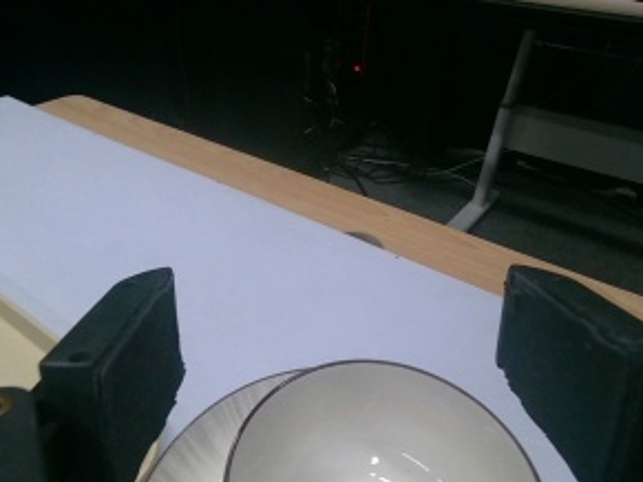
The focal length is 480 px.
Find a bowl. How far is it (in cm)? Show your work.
Location: (381, 465)
Edges: (233, 445), (520, 445)
Span in pixels = 520 - 233 = 287 px
True span ≈ 10.7 cm
Depth = focal length · true span / span in pixels = 480 · 10.7 / 287 = 17.9 cm
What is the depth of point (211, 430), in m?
0.234
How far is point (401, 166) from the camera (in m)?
1.875
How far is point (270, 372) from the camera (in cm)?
29.8
